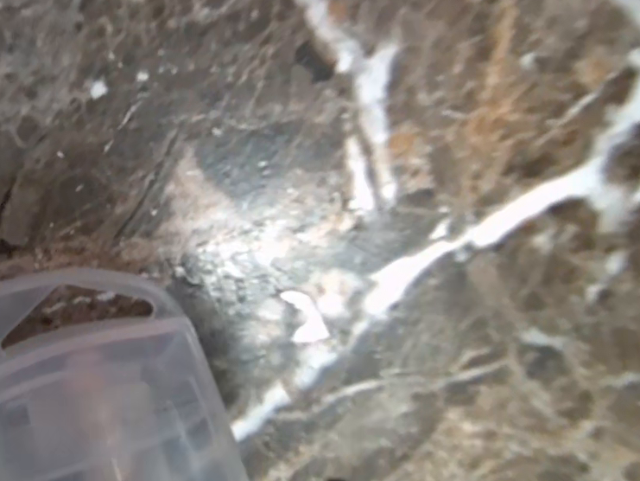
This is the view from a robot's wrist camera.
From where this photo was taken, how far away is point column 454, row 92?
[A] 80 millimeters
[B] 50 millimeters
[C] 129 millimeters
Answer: C
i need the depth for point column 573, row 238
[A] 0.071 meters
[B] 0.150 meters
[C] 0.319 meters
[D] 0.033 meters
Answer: B
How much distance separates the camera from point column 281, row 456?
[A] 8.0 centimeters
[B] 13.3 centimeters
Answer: B
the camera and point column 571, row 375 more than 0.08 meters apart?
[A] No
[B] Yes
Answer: B
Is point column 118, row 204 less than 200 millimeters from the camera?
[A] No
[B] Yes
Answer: B
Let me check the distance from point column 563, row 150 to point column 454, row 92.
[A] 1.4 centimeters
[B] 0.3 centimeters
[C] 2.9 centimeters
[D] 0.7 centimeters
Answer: C
